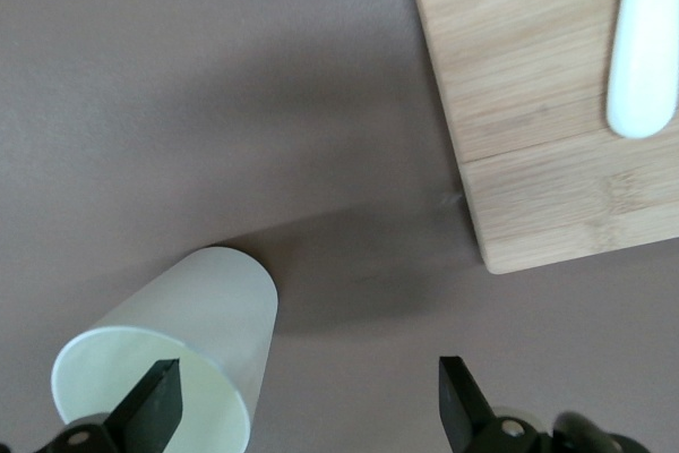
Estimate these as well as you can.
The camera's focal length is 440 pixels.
Prompt: is the gripper right of the wooden cutting board at 518,7
Yes or no?
Response: no

Prompt: How far above or below the gripper's pointing line is the wooden cutting board at 518,7 in the wrist camera image?
Response: up by 13.0cm

Prompt: Along the direction of approach, how far does the wooden cutting board at 518,7 lie ahead of the tips?
Response: 0.6cm

